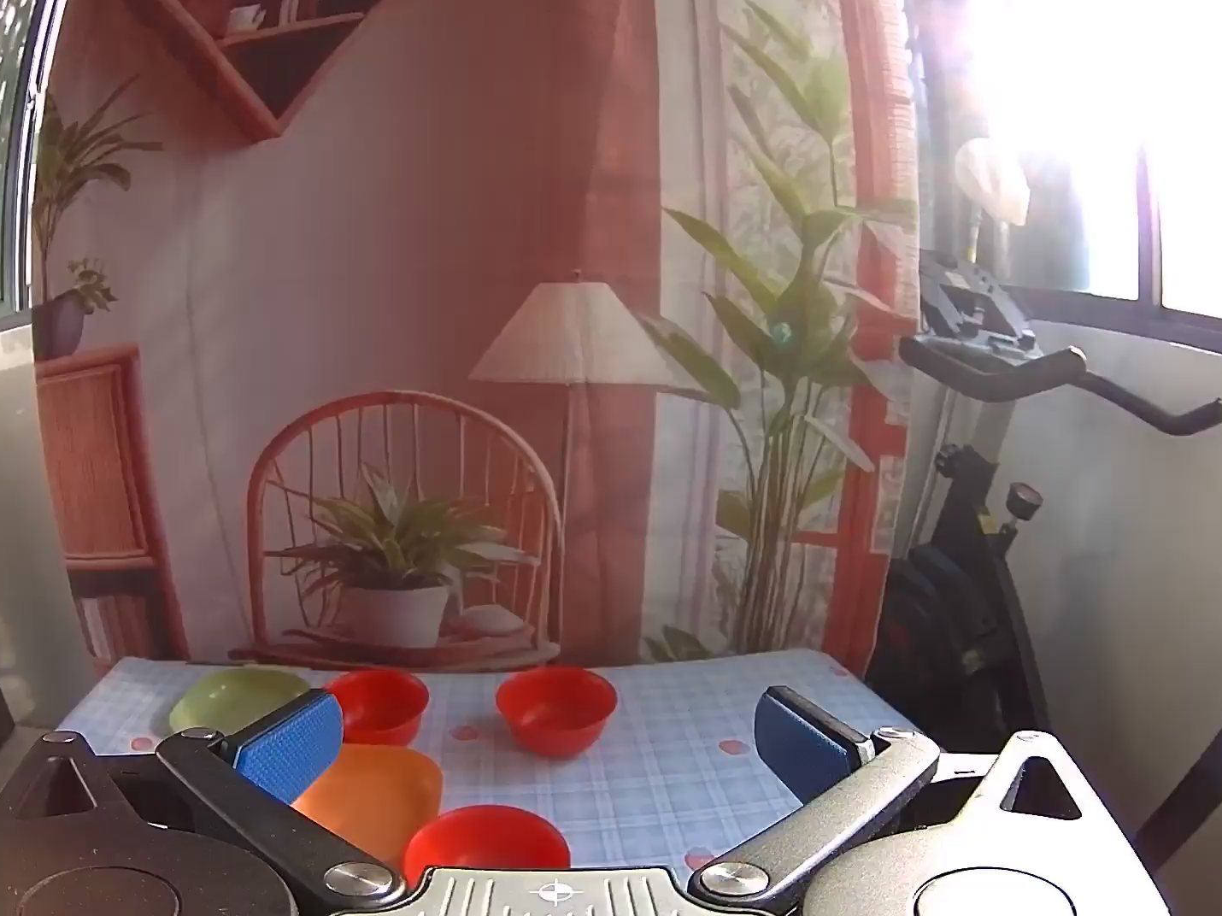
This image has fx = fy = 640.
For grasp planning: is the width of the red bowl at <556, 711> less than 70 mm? No.
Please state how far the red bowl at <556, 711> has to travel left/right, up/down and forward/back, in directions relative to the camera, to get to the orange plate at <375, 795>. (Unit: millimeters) Left: 167 mm / down: 54 mm / back: 120 mm.
